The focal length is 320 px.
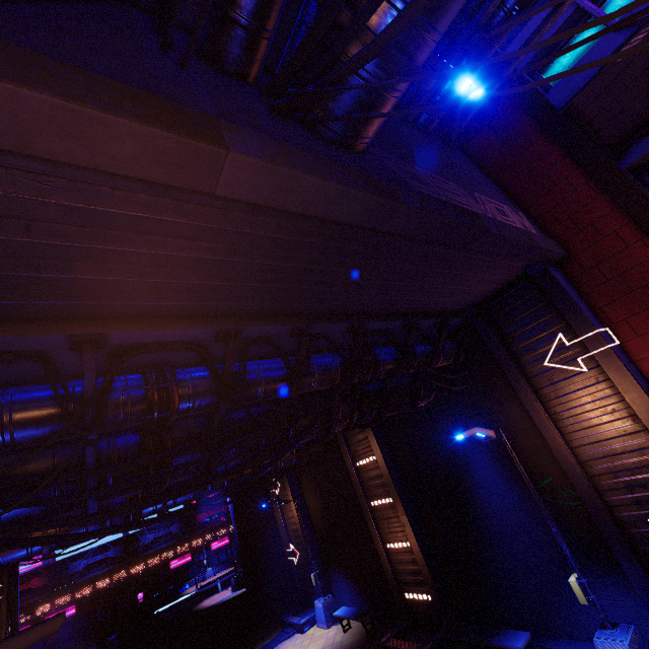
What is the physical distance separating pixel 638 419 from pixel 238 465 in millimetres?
8931

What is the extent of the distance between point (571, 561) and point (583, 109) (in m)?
12.0

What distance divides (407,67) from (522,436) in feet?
33.5

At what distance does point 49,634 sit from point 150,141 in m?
4.81

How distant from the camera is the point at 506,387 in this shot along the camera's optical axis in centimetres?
1026

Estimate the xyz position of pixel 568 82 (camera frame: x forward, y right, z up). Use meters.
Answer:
(11.98, 9.00, 8.93)

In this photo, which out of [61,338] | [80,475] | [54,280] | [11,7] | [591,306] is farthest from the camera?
[591,306]

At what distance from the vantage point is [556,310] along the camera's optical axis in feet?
28.4

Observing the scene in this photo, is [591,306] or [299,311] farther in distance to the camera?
[591,306]

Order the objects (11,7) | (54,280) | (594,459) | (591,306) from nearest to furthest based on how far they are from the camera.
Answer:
(11,7) → (54,280) → (594,459) → (591,306)

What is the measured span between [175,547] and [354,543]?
36.0 meters

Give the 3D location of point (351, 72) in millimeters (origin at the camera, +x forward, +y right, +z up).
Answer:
(3164, 262, 2457)

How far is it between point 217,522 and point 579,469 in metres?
34.7

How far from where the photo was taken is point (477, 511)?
11141mm

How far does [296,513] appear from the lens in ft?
61.7

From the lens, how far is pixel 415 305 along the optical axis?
823 centimetres

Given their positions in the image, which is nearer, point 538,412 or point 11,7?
point 11,7

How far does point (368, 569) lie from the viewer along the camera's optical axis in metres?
15.4

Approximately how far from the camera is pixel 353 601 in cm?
1634

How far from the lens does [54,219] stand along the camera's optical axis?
118 inches

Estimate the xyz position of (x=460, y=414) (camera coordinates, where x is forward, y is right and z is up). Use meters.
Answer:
(11.49, 4.83, -3.18)

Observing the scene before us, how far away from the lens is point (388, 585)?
47.4 feet

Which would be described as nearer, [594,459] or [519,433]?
[594,459]
